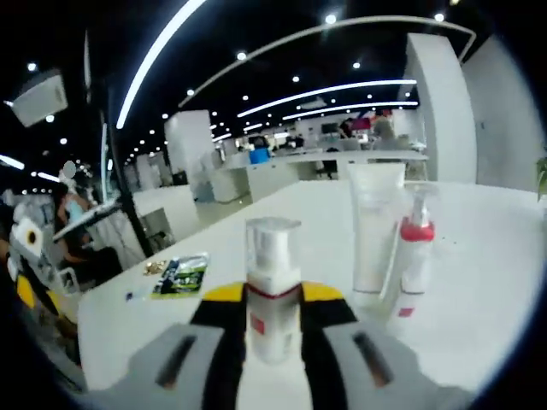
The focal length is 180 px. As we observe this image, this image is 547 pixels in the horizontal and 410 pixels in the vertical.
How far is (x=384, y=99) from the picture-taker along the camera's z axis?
13.472 ft

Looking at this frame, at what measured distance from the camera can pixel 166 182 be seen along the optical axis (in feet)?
14.880

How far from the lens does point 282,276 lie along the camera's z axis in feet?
0.294

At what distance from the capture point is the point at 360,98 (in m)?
4.468

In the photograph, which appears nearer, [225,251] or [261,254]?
[261,254]

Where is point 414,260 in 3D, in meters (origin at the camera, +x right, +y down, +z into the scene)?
(0.121, 0.049, 0.111)

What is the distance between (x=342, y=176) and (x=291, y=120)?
4.003 metres

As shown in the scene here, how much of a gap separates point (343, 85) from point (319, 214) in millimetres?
4708

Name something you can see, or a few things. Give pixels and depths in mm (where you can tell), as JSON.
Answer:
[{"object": "white tube", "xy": [373, 227], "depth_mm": 152}, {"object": "white table", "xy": [479, 299]}, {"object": "red-collared spray bottle", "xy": [414, 256], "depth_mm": 114}, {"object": "white pump bottle", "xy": [273, 282], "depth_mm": 89}]

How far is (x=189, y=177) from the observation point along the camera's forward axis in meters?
4.033

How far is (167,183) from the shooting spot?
454.8 centimetres

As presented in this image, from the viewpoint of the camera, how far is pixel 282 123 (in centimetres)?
541.8

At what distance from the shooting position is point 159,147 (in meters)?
4.489

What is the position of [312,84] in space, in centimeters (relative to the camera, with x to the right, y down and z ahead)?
(100.2, -308.0, 379.2)

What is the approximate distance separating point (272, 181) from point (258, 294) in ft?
8.939

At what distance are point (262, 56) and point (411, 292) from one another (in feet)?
11.828

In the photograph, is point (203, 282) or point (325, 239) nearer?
point (203, 282)

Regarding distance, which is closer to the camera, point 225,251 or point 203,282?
point 203,282
